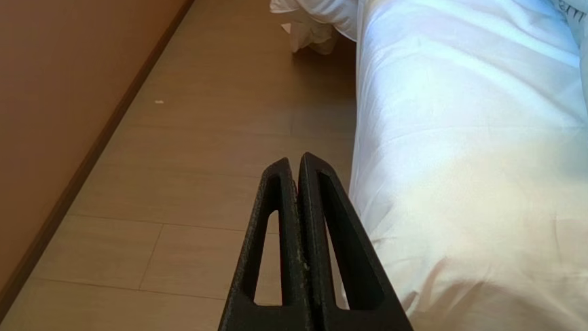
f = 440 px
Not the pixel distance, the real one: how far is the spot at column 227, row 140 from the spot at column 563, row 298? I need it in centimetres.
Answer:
Just about 111.1 cm.
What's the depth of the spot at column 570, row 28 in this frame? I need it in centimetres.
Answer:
Approximately 62.1 cm.
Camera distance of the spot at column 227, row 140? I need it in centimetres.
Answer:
Maybe 137.5 cm.
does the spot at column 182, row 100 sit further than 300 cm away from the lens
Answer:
No
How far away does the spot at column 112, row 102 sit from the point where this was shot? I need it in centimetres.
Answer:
Roughly 136.4 cm.
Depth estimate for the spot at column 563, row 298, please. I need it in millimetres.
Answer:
366 mm or so.
